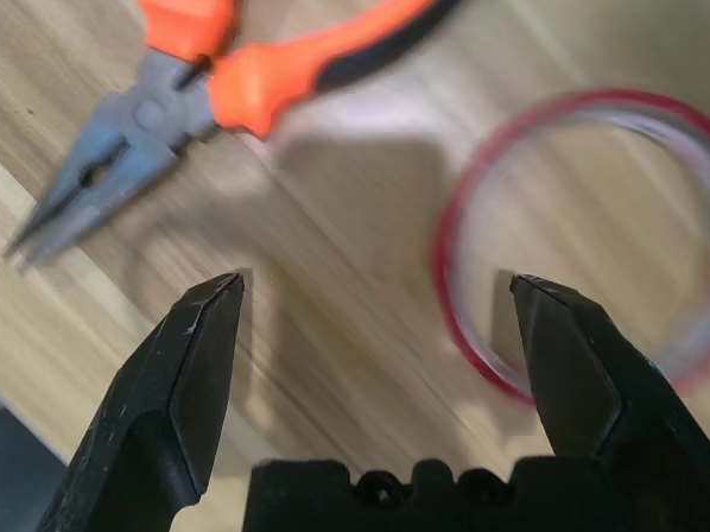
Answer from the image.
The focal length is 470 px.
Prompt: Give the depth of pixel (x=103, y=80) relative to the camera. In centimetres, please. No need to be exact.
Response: About 13 cm.

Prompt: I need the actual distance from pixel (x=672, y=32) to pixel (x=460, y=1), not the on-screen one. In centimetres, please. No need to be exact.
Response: Estimated: 5 cm.

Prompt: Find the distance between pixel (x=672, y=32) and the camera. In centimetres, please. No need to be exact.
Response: I'd say 12 cm.

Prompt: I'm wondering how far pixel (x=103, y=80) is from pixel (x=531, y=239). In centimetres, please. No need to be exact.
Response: It comes to 12 cm.

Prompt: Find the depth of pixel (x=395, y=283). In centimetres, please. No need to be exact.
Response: Depth: 13 cm.

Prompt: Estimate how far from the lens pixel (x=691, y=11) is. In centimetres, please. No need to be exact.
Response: 12 cm or so.

